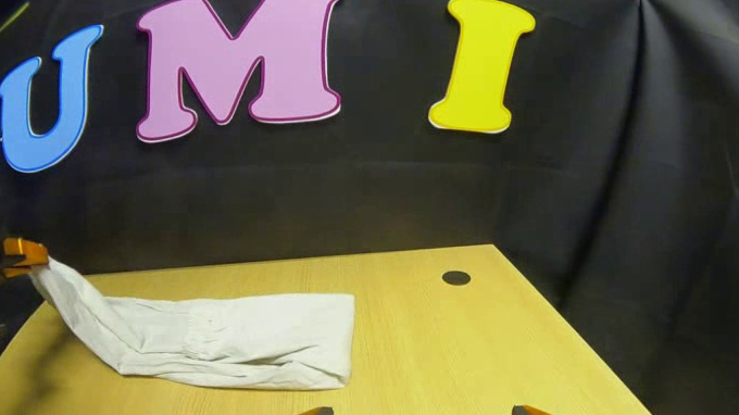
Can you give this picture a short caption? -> A folded piece of white fabric is held by one corner on a wooden table.
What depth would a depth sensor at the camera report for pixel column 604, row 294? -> Approximately 25.1 inches
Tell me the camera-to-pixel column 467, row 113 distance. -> Approximately 23.6 inches
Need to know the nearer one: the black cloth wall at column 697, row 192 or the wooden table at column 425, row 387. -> The wooden table
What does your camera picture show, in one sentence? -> It shows a white cloth on a pale wooden tabletop, one end lifted by an orange gripper, with big colourful letters on a black backdrop behind.
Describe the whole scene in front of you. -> A light wooden table stands against a black sheet backdrop, with a folded white cloth on its left side. An orange gripper at the left edge is holding up one end of the cloth. Large blue, pink and yellow letters hang on the backdrop, and two dark tips with orange parts poke in at the bottom edge.
